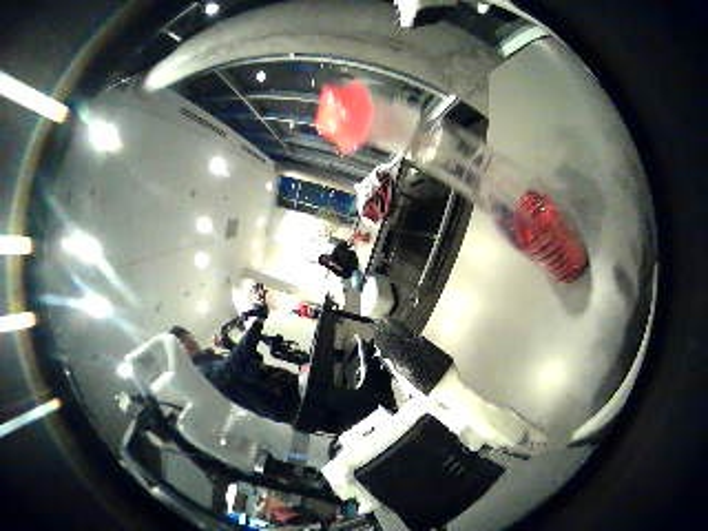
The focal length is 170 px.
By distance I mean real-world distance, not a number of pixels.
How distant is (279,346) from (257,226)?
19.192ft

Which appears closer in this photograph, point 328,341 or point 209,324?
point 328,341

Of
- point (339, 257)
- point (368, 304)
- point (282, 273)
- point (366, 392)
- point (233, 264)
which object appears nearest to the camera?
point (366, 392)

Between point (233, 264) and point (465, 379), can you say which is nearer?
point (465, 379)

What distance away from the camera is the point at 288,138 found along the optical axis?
12.662 ft

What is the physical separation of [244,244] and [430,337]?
20.784 feet

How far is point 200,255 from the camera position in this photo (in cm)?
332.4

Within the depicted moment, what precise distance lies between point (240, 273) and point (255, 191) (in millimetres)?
2930

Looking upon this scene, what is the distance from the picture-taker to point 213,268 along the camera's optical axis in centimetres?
394.6

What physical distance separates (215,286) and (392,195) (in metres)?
5.55

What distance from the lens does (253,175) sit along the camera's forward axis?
4466 mm

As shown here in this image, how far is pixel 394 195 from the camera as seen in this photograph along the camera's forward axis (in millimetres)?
1166

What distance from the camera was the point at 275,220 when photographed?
642.0cm

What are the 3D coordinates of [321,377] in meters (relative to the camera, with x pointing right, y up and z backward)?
(-0.124, -0.458, -0.575)

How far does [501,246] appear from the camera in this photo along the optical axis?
215 mm

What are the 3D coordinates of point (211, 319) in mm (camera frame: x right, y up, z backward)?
(-4520, -1855, -4125)

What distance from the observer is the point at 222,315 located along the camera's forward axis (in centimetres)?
468.9

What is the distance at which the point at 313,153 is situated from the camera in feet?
14.90

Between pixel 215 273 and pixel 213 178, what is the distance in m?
2.69

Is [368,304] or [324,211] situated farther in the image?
[324,211]

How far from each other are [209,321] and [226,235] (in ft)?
9.16

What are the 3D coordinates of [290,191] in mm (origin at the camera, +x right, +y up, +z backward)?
(-2590, 2913, -6400)

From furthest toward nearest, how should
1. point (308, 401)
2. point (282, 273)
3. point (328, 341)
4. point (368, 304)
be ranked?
point (282, 273), point (368, 304), point (328, 341), point (308, 401)
